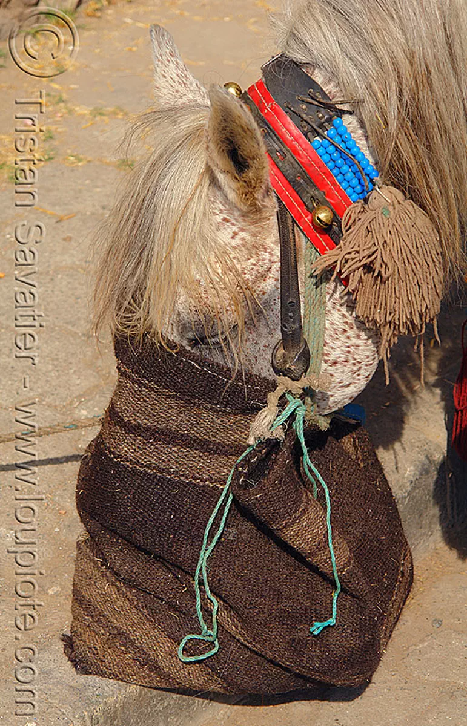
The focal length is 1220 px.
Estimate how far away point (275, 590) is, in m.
1.730
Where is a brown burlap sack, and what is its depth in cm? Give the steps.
Pixel: (252, 552)
Endpoints: (100, 432), (377, 662)
Size in the image = √((377 − 100)² + (662 − 432)²) = 360 px
Real size ≈ 50.9 cm
Distance from the camera = focal length × real size ÷ size in the image = 1220 × 50.9 ÷ 360 = 172.5 cm
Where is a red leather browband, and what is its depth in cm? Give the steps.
Pixel: (306, 164)
Endpoints: (260, 80), (334, 247)
Size in the image = √((334 − 260)² + (247 − 80)²) = 183 px
Real size ≈ 22.5 cm
Distance from the camera = focal length × real size ÷ size in the image = 1220 × 22.5 ÷ 183 = 150.0 cm
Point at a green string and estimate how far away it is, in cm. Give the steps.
Pixel: (228, 500)
Endpoints: (197, 661), (304, 404)
Size in the image = √((304 − 197)² + (661 − 404)²) = 278 px
Real size ≈ 38.3 cm
Distance from the camera = focal length × real size ÷ size in the image = 1220 × 38.3 ÷ 278 = 168.1 cm
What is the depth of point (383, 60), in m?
1.512
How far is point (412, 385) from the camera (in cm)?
229.9
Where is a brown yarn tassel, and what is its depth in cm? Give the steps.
Pixel: (390, 266)
Endpoints: (374, 189), (422, 378)
Size in the image = √((422 − 374)² + (378 − 189)²) = 195 px
Real size ≈ 24.4 cm
Distance from the camera = focal length × real size ÷ size in the image = 1220 × 24.4 ÷ 195 = 152.7 cm
